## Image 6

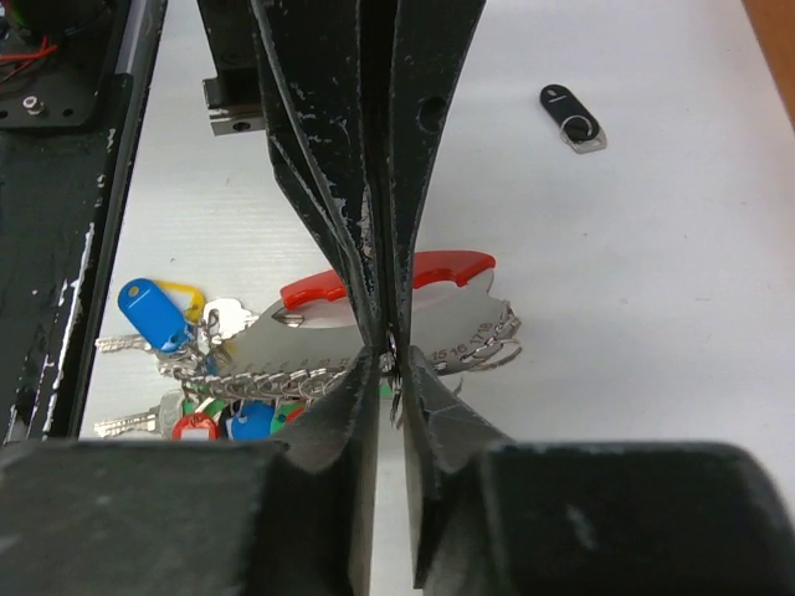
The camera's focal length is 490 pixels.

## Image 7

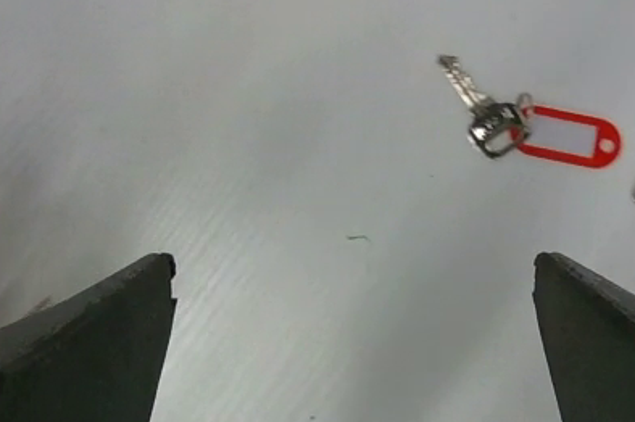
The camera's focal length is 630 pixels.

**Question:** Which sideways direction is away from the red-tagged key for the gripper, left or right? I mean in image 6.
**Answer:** Right

